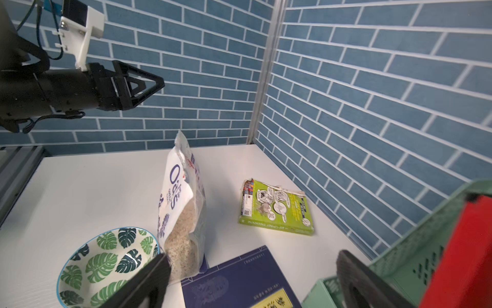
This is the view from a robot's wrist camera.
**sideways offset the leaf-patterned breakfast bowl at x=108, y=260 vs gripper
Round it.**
25 centimeters left

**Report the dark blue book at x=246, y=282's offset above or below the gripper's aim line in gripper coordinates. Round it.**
26 centimeters down

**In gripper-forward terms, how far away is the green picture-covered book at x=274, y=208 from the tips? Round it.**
31 centimeters

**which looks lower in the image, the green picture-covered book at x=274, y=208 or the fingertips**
the fingertips

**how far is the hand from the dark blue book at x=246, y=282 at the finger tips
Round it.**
29 centimeters

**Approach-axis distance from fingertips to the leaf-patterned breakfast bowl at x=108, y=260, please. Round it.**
13 centimeters

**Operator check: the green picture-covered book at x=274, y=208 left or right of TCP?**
right

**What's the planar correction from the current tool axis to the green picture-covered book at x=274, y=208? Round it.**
7 centimeters right, 24 centimeters down

